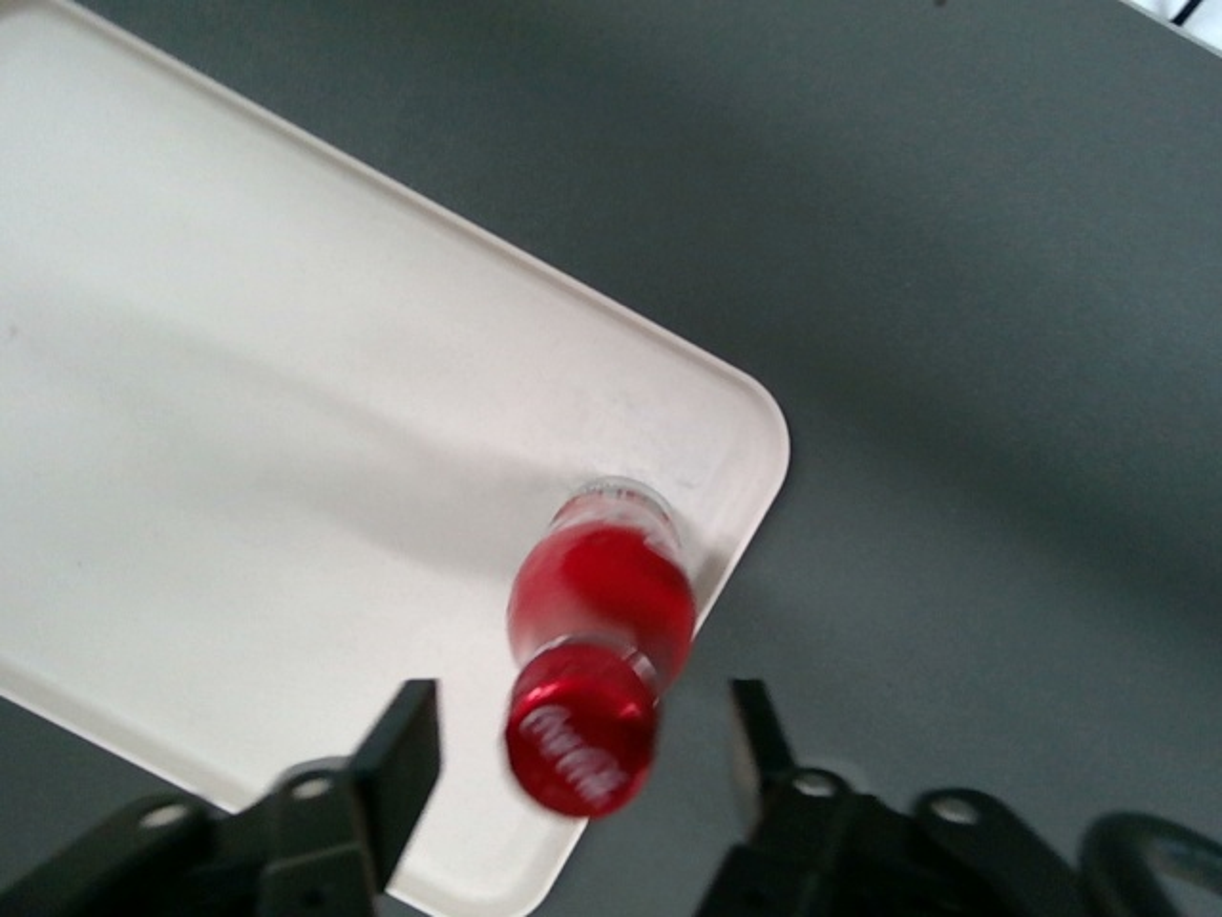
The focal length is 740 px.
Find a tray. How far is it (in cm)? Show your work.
Position in the image: (302, 409)
Opposite edges: (112, 749), (417, 195)
Apparent size = √((417 − 112)² + (749 − 195)²) = 632 px
Real size ≈ 27.3 cm
Distance from the camera = focal length × real size / apparent size = 740 × 27.3 / 632 = 32.0 cm
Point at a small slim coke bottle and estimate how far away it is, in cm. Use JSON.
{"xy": [600, 600], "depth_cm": 17.4}
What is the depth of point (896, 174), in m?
0.30
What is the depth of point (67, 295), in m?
0.30
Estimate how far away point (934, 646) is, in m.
0.32
